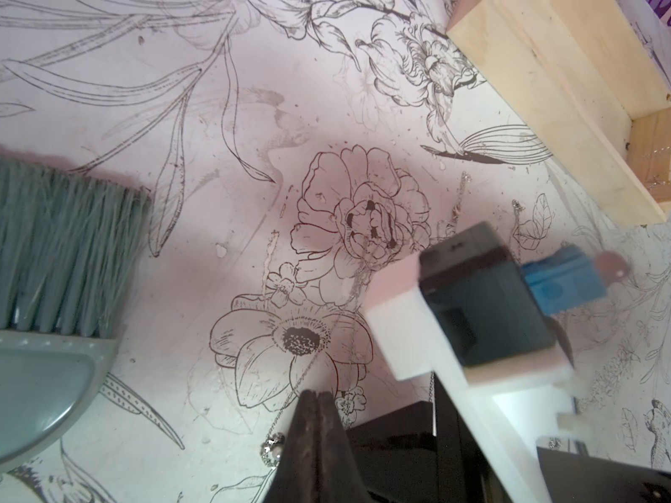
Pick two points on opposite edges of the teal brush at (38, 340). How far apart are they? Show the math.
Physical size ≈ 10.5 cm
Opposite edges: (38, 165), (38, 451)
Size in the image = 451 − 165 = 286 px
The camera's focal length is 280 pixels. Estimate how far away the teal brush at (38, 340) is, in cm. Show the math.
Depth = focal length × physical size ÷ size in the image = 280 × 10.5 ÷ 286 = 10.3 cm
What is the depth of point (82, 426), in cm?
12.2
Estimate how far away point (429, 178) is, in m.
0.21
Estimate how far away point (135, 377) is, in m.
0.13
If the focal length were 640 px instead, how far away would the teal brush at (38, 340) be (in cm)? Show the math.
Depth = focal length × physical size ÷ size in the image = 640 × 10.5 ÷ 286 = 23.5 cm
